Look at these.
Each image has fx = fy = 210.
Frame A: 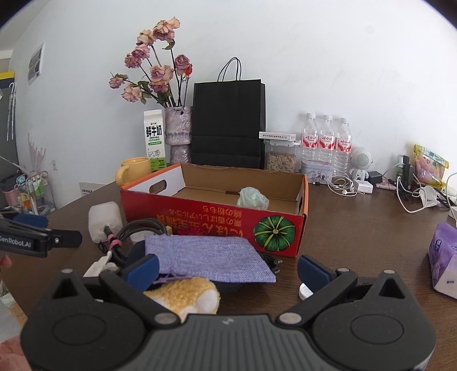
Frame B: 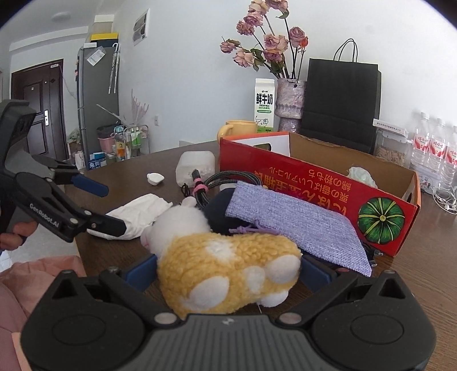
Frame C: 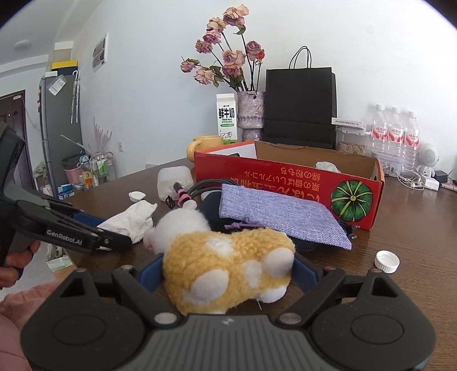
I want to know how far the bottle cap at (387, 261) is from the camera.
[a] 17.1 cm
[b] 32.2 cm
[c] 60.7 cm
a

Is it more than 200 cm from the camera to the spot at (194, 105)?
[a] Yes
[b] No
b

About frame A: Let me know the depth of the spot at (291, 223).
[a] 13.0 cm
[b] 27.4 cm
b

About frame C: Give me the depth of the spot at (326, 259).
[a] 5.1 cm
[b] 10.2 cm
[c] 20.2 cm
c

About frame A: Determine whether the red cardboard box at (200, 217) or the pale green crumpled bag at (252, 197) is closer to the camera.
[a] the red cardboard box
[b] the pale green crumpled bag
a

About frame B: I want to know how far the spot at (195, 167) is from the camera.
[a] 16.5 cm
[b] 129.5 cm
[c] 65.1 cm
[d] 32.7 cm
d

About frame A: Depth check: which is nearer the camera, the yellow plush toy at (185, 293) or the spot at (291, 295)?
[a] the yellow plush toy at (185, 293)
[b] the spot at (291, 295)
a

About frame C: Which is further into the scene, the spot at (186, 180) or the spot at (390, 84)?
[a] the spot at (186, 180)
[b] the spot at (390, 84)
b

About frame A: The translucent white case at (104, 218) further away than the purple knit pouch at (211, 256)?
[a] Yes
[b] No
a

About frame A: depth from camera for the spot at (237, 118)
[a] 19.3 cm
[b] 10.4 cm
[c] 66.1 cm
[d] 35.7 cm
c

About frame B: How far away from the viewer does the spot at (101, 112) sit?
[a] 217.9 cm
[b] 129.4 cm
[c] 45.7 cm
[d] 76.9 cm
a

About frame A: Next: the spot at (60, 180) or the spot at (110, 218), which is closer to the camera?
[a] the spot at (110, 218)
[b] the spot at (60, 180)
a

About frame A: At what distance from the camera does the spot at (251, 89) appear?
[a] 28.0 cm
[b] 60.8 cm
b

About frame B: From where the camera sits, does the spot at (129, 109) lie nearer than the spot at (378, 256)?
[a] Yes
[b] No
b

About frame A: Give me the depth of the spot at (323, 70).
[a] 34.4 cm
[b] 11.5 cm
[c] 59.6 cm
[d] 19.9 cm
c

